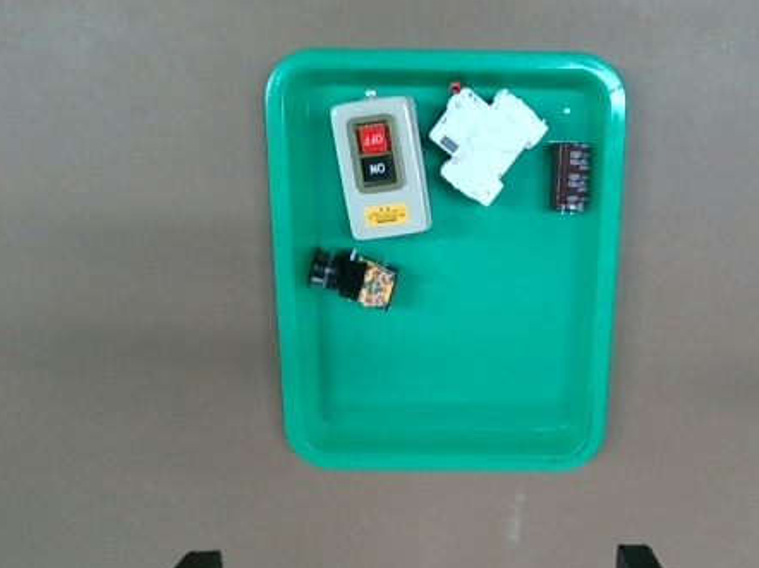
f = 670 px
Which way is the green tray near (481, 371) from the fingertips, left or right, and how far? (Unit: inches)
right 0.9
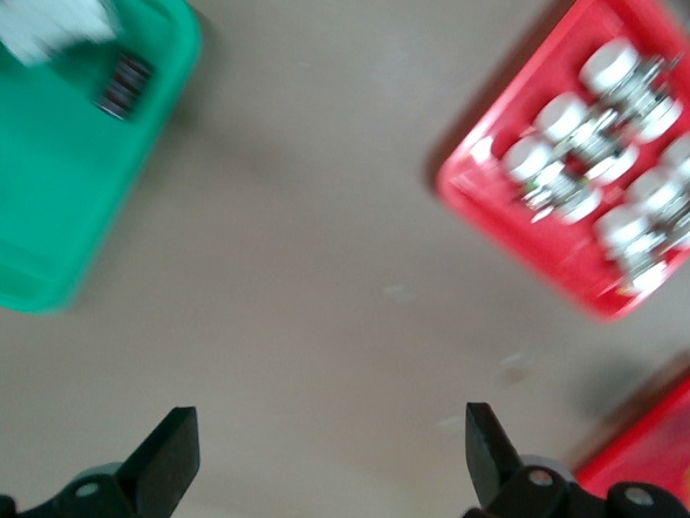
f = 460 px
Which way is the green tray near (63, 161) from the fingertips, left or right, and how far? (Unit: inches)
left 10.3
